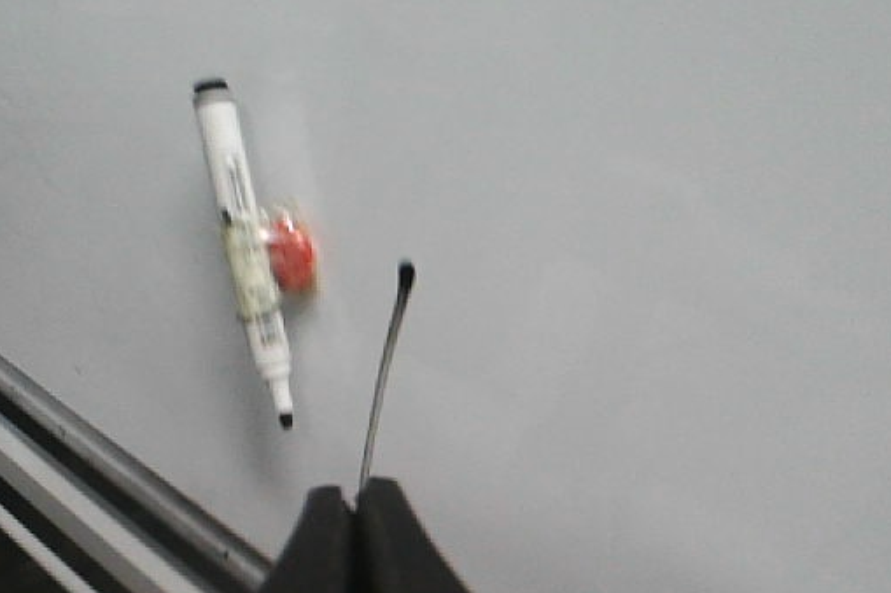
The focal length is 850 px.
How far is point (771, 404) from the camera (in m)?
0.232
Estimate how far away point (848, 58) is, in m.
0.207
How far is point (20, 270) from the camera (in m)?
0.457
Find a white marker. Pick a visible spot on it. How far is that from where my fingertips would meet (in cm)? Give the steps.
Where the fingertips would meet: pixel (367, 546), depth ≈ 11.7 cm
White marker: pixel (217, 114), depth ≈ 31.5 cm
Forward = object depth − fingertip depth = 31.5 − 11.7 = 19.8 cm
Right of the fingertips ≈ -5.4 cm
Down from the fingertips ≈ -10.5 cm
Straight-line distance = √(forward² + right² + down²) = √(19.8² + (-5.4)² + (-10.5)²) = 23.1 cm
